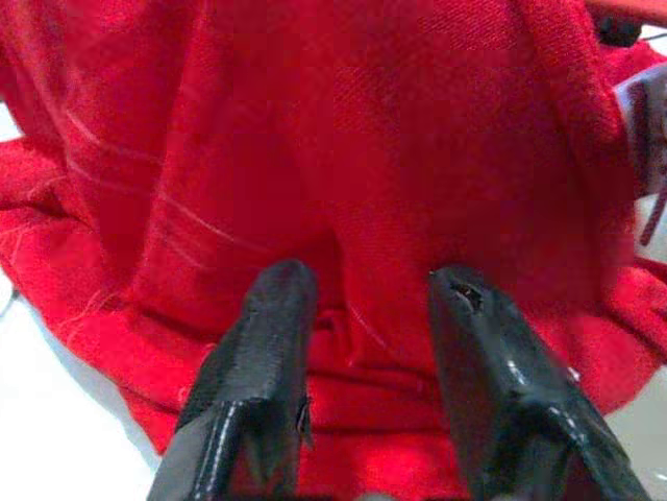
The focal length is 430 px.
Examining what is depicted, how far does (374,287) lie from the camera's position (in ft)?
0.36

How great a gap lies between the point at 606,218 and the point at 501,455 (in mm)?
62

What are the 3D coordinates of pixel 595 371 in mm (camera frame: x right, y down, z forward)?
(67, 31, 109)

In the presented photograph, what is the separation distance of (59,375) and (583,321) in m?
0.20

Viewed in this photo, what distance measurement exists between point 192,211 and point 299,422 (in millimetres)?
74

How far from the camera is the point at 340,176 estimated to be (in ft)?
0.32

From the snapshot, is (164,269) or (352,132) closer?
(352,132)

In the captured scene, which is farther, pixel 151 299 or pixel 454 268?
pixel 151 299

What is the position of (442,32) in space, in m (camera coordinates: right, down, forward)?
(0.019, -0.040, 0.077)

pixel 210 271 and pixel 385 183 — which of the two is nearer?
pixel 385 183

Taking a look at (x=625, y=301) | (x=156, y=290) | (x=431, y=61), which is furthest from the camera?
(x=156, y=290)

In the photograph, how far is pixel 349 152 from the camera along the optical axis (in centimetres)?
9.2

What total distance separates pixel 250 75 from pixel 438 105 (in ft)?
0.14

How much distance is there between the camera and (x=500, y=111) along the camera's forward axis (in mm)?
84

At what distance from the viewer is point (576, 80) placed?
79mm

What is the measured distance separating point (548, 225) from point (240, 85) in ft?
0.26

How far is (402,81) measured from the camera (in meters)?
0.08

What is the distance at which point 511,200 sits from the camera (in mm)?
93

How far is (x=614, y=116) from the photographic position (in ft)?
0.27

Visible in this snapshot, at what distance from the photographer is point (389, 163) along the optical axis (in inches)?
3.54

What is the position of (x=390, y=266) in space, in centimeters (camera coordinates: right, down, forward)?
(1.3, 0.4, 10.3)

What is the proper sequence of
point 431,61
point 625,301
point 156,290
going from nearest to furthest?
point 431,61
point 625,301
point 156,290

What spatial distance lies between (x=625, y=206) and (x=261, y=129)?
8.6 centimetres
